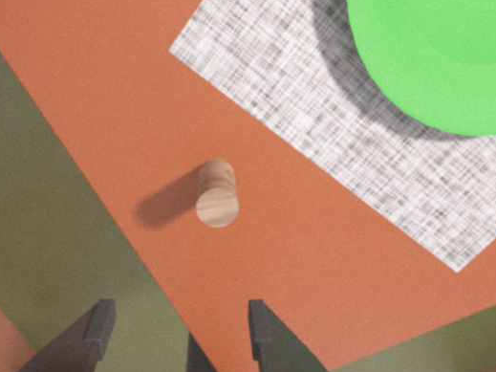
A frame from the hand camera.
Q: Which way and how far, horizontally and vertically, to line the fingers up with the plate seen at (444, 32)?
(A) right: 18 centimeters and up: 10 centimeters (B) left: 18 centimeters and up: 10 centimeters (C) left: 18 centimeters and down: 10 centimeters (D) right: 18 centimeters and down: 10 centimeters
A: (A)
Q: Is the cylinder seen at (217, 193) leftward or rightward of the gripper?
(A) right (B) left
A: (A)
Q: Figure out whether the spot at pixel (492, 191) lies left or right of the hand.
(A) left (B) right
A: (B)
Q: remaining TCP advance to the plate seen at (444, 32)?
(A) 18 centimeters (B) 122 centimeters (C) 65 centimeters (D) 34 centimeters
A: (A)
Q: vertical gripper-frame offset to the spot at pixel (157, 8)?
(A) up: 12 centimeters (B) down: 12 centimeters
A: (A)
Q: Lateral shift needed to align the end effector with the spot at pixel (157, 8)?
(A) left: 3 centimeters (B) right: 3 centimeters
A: (A)
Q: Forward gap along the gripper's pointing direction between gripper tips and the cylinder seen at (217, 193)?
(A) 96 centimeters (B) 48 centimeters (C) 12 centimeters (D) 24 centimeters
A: (C)
